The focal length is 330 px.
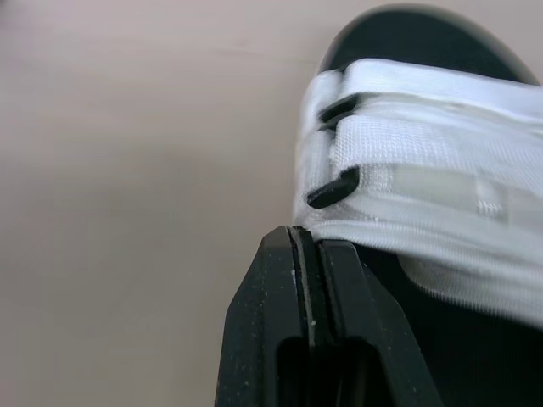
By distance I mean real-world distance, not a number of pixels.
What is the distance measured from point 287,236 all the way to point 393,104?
0.054 metres

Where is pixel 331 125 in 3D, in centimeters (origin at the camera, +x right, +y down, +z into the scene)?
(1.8, -2.4, 9.9)

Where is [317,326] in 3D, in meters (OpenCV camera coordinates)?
(0.008, 0.021, 0.059)

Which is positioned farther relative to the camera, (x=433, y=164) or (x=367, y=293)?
(x=433, y=164)

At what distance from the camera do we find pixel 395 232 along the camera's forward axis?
8.1cm

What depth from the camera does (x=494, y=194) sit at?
0.285 feet

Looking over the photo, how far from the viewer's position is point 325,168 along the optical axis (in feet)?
0.296

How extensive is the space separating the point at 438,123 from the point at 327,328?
0.072 m

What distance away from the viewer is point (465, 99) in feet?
0.349

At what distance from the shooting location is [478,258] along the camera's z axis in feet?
0.264

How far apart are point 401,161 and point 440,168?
0.011 m

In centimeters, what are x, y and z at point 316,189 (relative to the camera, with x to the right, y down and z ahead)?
(1.2, -0.4, 8.6)

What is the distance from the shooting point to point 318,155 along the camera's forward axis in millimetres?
94

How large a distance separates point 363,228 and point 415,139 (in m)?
0.031

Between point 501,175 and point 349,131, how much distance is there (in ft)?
0.143

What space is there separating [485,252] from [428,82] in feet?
0.192

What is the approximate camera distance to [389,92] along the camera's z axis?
3.95 inches

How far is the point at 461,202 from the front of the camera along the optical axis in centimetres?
8.5

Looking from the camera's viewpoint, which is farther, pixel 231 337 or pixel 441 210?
pixel 441 210

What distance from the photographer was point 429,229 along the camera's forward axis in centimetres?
8.2
